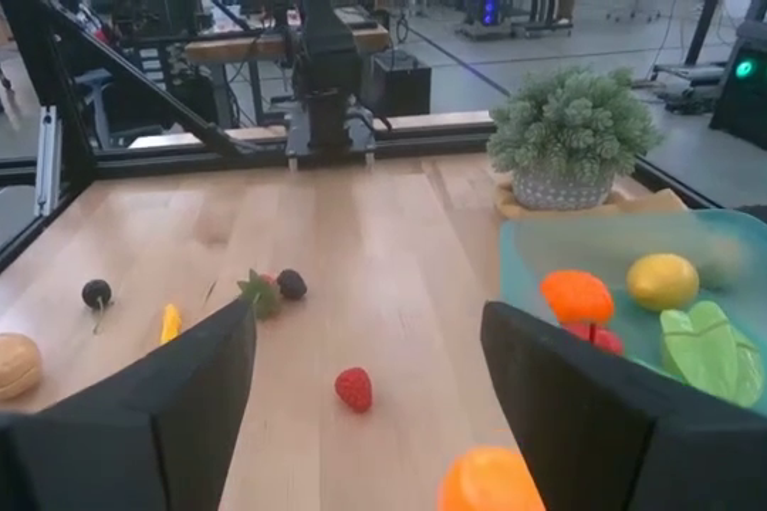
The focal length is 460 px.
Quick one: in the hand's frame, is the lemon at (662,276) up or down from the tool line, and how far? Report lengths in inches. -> 3.1 inches down.
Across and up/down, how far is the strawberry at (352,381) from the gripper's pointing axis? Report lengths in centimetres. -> 0.5 centimetres to the right; 12.8 centimetres down.
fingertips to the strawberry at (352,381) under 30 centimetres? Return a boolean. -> True
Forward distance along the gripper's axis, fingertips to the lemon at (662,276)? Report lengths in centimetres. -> 21.1 centimetres.
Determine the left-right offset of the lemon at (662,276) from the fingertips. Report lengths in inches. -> 9.2 inches to the right.
